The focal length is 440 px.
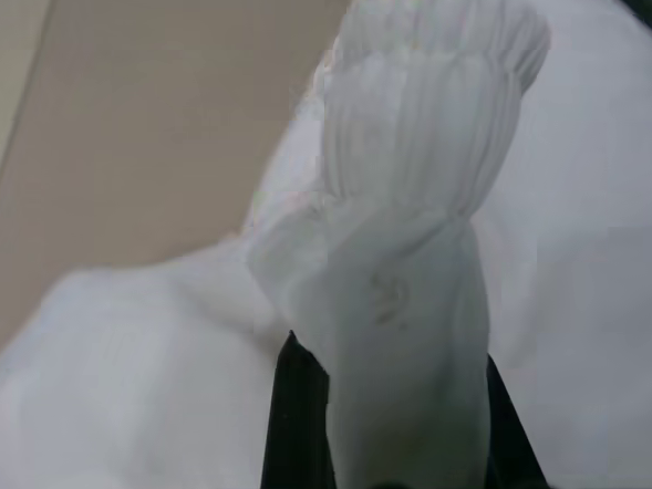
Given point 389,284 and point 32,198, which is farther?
point 32,198

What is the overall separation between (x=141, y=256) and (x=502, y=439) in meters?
0.198

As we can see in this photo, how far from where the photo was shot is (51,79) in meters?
0.296

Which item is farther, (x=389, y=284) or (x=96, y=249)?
(x=96, y=249)

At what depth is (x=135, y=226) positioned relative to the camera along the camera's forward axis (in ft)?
0.743

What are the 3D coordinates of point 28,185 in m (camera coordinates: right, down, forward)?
(-0.175, -0.035, 0.251)

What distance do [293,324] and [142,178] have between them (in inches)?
7.75

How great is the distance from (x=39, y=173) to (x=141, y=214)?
0.081 meters

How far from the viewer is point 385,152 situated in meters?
0.069

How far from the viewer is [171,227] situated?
223 millimetres

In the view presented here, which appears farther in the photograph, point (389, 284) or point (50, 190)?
point (50, 190)

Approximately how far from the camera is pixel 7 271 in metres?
0.227

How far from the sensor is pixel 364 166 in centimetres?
7.1

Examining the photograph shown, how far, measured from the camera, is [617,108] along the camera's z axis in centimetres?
17.6

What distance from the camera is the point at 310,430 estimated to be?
0.061 metres

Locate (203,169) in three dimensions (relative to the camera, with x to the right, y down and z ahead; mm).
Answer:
(-66, -40, 232)

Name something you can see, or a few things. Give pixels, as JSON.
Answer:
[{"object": "bunched elastic", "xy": [413, 235]}]

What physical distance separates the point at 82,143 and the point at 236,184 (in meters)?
0.108
